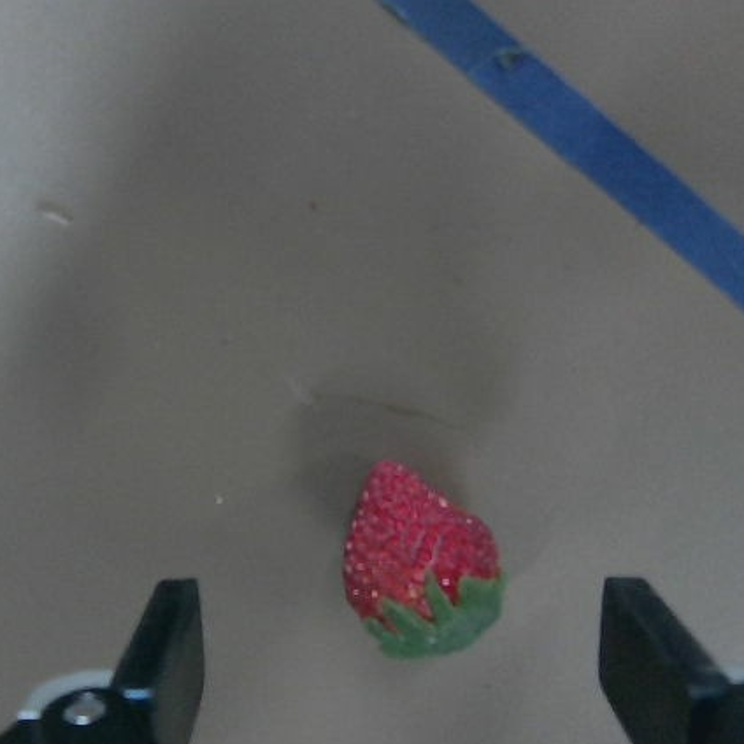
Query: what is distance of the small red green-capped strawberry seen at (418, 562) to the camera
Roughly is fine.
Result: ~16 cm
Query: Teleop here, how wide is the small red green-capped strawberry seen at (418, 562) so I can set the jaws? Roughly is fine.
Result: ~3 cm
